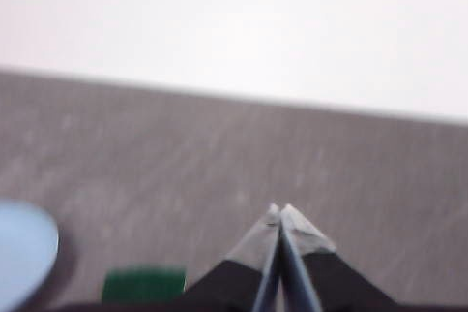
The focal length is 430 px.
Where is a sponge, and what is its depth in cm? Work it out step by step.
Pixel: (145, 283)
Edges: (102, 284), (185, 284)
Apparent span = 185 - 102 = 83 px
True span ~ 6.8 cm
Distance from the camera = focal length * true span / apparent span = 430 * 6.8 / 83 = 35.2 cm
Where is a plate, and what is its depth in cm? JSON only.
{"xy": [3, 258], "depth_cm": 42.4}
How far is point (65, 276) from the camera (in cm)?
41.6
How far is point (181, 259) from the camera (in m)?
0.441
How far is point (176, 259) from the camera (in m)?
0.441
